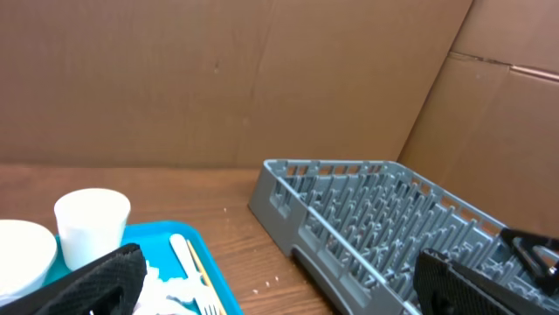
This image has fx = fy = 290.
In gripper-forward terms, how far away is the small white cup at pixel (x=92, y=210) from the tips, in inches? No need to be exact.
~9 in.
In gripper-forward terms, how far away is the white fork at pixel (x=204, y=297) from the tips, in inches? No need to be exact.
~7 in.
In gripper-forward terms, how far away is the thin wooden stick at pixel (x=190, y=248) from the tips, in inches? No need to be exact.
~10 in.
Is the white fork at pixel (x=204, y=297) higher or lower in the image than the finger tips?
Lower.
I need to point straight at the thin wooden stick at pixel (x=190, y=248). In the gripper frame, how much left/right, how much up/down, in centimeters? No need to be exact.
Left by 14 cm; down by 24 cm.
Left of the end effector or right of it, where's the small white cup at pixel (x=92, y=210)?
Left.
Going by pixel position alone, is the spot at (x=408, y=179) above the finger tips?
Yes.
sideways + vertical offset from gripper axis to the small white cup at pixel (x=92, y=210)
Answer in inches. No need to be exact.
Left by 9 in; down by 6 in.
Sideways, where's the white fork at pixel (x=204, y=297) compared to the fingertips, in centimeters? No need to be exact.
Left by 10 cm.
